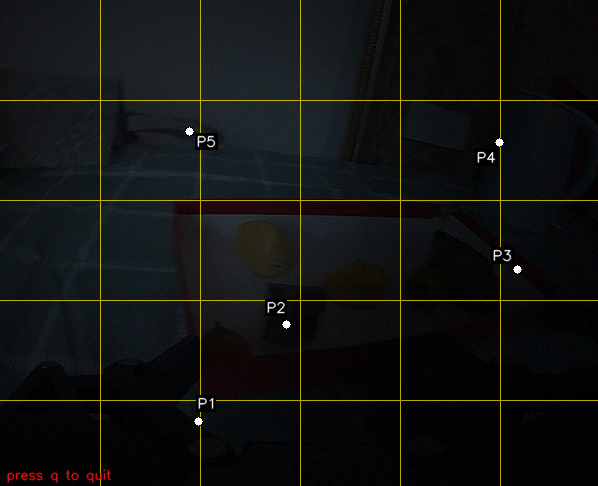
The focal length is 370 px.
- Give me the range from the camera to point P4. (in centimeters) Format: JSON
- {"answer_cm": 56.5}
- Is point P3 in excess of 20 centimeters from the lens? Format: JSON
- {"answer": true}
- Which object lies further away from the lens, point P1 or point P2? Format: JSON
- {"answer": "point P2"}
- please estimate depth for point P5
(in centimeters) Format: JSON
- {"answer_cm": 56.2}
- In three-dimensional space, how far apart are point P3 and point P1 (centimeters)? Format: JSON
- {"answer_cm": 32.5}
